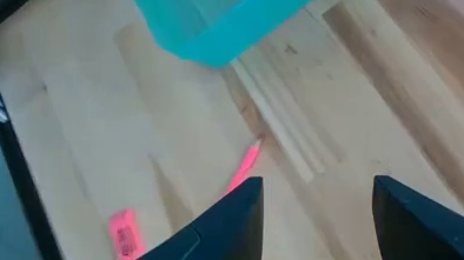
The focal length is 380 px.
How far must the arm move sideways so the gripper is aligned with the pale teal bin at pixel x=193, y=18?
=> From here, 99 mm left.
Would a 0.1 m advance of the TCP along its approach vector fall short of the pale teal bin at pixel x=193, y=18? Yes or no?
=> Yes
